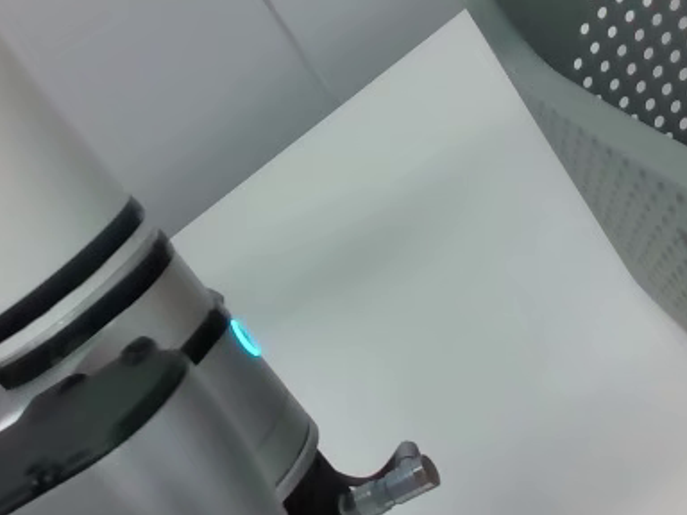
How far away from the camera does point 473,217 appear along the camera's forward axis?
603 millimetres

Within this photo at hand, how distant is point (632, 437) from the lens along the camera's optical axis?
1.442 feet

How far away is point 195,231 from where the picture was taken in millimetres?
781

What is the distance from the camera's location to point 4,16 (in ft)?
2.50

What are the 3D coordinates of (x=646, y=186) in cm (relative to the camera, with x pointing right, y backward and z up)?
(9.4, -34.6, 2.2)

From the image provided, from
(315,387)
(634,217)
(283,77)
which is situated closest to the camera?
(634,217)

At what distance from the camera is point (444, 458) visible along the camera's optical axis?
0.49 metres

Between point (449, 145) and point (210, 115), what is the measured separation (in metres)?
0.24

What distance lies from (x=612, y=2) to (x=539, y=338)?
15.3 centimetres

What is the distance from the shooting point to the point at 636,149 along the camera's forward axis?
1.072ft

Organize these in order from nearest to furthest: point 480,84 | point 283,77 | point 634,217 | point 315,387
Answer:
point 634,217 → point 315,387 → point 480,84 → point 283,77

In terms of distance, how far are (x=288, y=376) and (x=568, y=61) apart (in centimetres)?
22.7

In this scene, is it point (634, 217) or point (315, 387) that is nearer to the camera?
point (634, 217)

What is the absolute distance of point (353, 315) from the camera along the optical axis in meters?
0.60

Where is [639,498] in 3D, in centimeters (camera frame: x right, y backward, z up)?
(11.2, -41.8, -9.1)

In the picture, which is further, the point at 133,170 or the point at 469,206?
the point at 133,170

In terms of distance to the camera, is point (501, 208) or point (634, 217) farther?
point (501, 208)

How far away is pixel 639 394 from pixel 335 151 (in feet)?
1.13

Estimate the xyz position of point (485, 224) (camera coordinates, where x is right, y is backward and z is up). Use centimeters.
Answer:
(7.7, -59.2, 1.8)

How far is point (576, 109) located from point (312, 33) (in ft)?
1.66

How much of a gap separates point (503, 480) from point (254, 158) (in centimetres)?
46.3

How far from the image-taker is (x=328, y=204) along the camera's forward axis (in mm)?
700

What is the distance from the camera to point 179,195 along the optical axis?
0.86m
